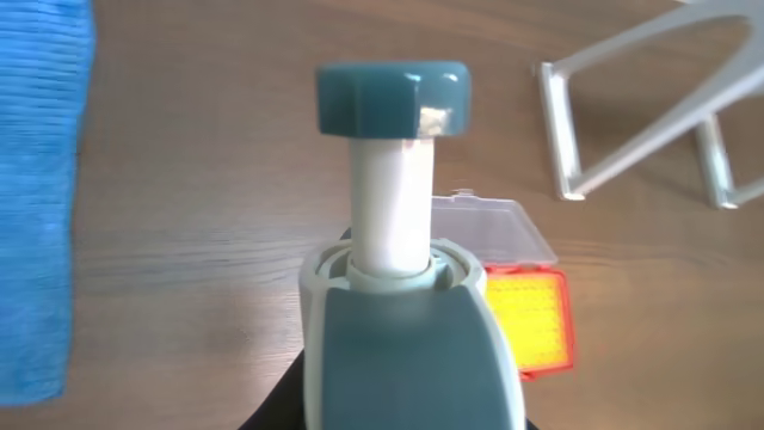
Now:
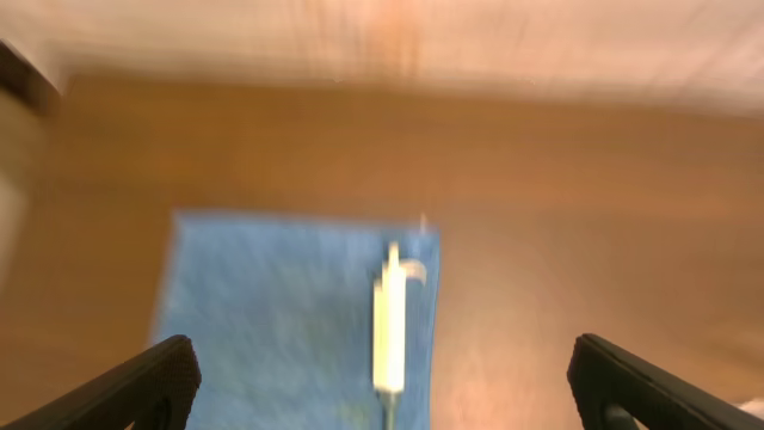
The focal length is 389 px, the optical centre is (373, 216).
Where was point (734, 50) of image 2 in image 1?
out of view
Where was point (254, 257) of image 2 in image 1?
out of view
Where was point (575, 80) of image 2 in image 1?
out of view
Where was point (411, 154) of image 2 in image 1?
out of view
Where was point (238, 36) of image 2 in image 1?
out of view
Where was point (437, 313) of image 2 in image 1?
[86, 106]
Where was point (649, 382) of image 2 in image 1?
on the gripper
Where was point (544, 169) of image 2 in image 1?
out of view
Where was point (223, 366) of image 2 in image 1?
out of view
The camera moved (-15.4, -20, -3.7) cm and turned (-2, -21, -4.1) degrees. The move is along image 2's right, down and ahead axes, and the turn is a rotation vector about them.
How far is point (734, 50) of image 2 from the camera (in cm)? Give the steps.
In image 1: out of view, so can't triangulate
Estimated depth ≈ 38.0 cm
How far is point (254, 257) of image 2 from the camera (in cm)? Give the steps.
In image 1: out of view, so can't triangulate
Estimated depth ≈ 37.9 cm
